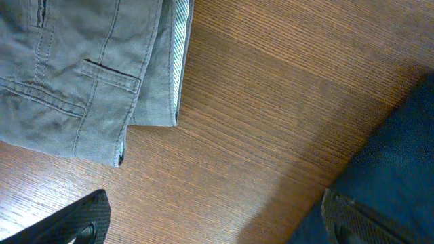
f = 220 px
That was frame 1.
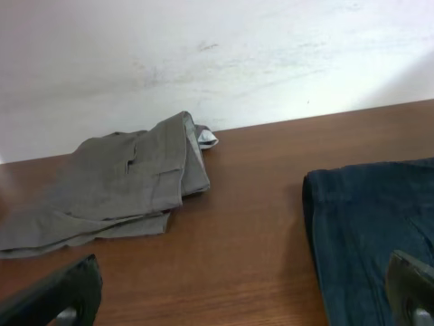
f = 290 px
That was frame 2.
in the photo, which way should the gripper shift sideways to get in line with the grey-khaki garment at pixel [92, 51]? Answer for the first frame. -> Left.
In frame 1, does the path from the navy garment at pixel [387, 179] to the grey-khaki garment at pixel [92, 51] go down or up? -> Up.
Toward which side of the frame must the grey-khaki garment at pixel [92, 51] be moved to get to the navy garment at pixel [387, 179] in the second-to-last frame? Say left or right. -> Right.
